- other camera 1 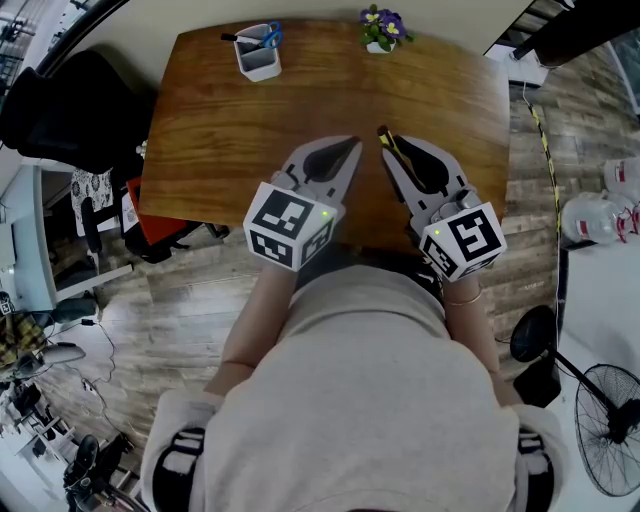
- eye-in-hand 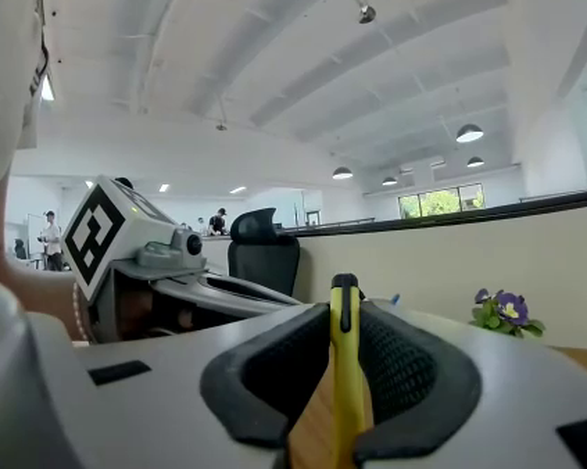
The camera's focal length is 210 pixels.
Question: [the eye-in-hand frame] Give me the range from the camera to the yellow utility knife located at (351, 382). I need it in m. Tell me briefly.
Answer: Looks like 0.10 m.

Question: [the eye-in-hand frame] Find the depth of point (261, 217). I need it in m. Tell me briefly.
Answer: It's roughly 1.04 m from the lens.

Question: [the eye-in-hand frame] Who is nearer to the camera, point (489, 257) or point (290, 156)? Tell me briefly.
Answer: Going with point (489, 257).

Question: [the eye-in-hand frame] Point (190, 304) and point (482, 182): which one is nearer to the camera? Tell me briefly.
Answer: That's point (190, 304).

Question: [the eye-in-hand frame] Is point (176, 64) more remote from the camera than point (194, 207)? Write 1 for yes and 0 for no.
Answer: 0

